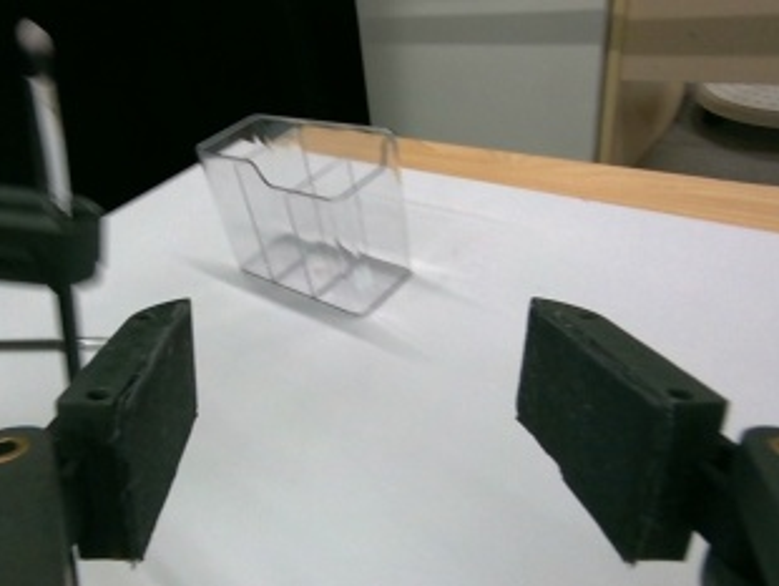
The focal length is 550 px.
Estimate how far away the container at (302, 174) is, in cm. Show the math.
Actual size ≈ 11.5 cm
Edges: (302, 121), (302, 293)
Size in pixels = 293 - 121 = 172 px
Depth = focal length · actual size / size in pixels = 550 · 11.5 / 172 = 36.8 cm
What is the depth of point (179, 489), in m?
0.27
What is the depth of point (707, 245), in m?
0.33
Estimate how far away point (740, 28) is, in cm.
109.8
